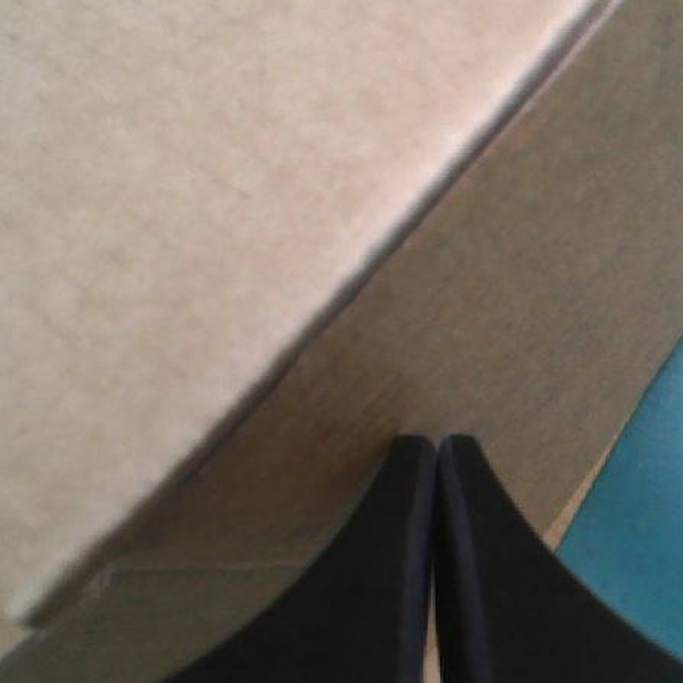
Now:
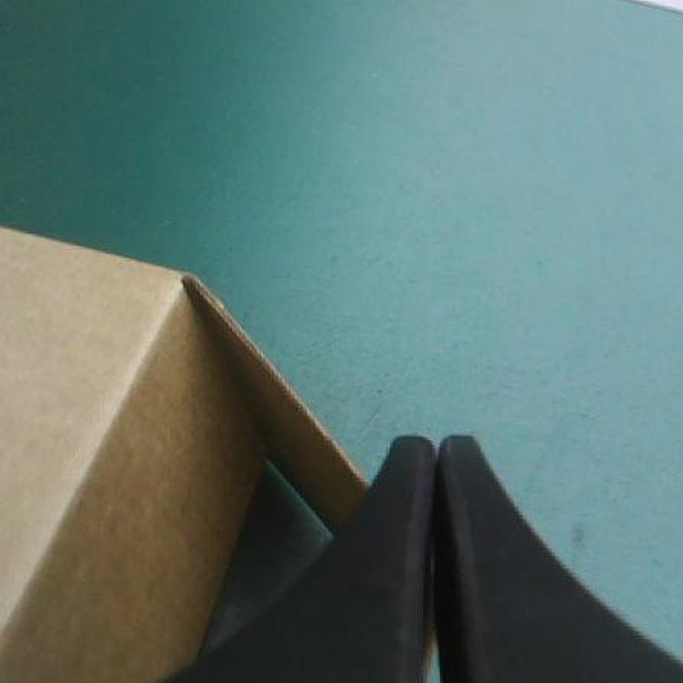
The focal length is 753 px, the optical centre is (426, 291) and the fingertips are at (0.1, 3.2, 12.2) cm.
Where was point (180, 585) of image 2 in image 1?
[560, 394]
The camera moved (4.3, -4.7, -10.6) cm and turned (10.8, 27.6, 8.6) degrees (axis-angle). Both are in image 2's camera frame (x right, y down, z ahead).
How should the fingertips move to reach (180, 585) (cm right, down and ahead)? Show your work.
In image 1: (560, 394)
Lens distortion: small
With the camera's turn undone = (560, 394) rotated by (-10.8, -27.6, -8.6) degrees = (214, 557)
Shift in x = 214 - 180 = 34 px
Pixels from centre = 214 - 426 = -212 px
Depth = (focal length × move right - pixels from centre × move ahead) / shift = (753 × 4.3 - (-212) × (-10.6)) / 34 = (3237.9 - 2247.2) / 34 = 990.7 / 34 = 29.1 cm
Right of the camera ≈ -9.4 cm
Down from the camera ≈ 11.2 cm
From the fingertips = (right, down, depth) - fingertips = (-9.4, 11.2, 29.1) - (0.1, 3.2, 12.2) = (-9.5, 8.0, 16.9) cm
Between the fingers? no
